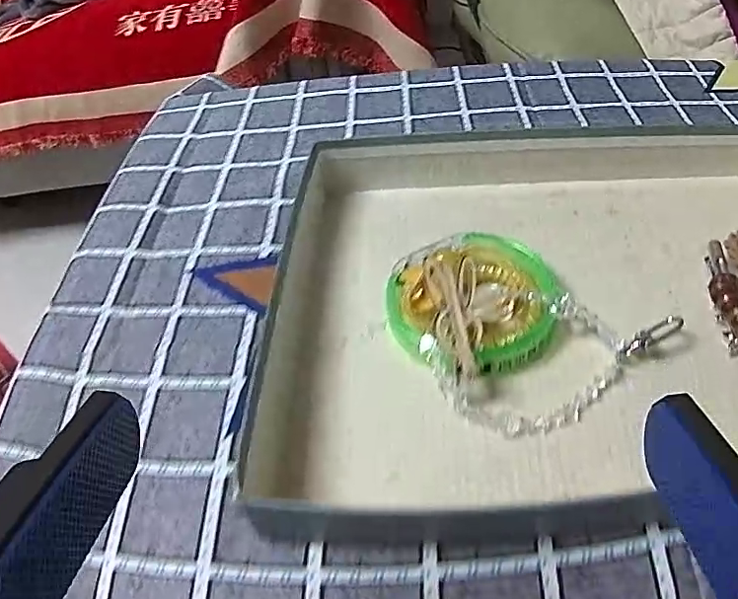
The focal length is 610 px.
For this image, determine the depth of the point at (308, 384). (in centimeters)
Approx. 25.0 centimeters.
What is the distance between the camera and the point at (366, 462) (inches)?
Approx. 8.8 inches.
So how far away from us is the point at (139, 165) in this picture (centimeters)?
Approx. 38.4 centimeters.
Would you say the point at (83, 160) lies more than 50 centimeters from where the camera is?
Yes.
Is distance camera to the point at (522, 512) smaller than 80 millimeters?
No.
